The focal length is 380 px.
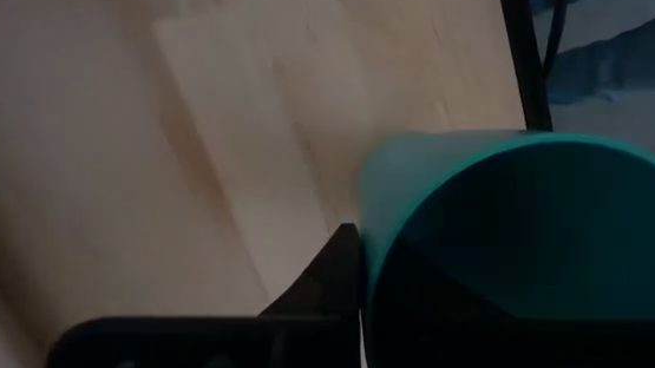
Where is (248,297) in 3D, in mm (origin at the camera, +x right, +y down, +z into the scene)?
(-44, 63, 213)

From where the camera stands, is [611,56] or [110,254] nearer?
[110,254]

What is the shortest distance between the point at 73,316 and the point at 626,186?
0.228 meters

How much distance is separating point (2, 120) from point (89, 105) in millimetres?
34

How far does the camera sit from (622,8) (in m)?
1.191

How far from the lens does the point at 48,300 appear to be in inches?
7.18

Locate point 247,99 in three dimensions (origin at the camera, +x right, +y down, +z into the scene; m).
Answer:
(-0.041, -0.044, 0.197)

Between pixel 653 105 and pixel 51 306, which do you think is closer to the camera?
pixel 51 306

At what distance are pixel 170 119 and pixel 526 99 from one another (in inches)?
8.66

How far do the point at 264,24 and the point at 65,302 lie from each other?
0.553 ft

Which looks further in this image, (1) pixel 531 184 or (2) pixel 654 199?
(1) pixel 531 184

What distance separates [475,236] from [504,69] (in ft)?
0.460

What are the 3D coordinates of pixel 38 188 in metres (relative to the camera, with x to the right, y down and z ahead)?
(-0.132, 0.002, 0.174)

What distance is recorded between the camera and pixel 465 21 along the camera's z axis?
22.9cm

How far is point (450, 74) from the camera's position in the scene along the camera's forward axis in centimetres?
23.1

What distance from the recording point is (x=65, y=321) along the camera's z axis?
186 mm

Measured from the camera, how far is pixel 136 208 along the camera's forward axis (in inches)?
7.42

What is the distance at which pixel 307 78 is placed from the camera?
0.673 feet

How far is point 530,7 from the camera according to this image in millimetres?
231

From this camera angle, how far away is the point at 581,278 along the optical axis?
114mm

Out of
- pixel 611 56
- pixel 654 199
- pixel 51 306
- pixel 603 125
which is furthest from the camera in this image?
pixel 603 125

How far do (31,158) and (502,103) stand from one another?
10.29 inches

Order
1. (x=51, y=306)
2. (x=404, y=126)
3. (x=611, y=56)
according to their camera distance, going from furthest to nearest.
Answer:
(x=611, y=56) → (x=404, y=126) → (x=51, y=306)
